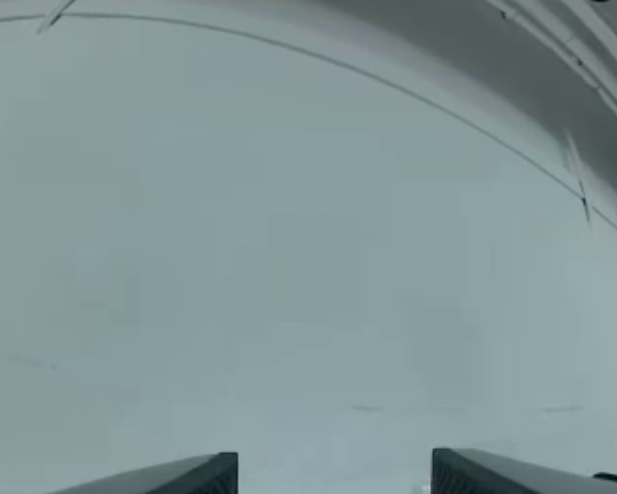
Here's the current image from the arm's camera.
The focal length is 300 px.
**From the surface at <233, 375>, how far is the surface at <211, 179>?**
45.6 centimetres.

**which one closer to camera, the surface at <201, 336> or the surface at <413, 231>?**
The surface at <201, 336>.

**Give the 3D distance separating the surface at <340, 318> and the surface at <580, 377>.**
104.1 centimetres.

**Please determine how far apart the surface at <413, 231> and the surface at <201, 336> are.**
61.6 centimetres.

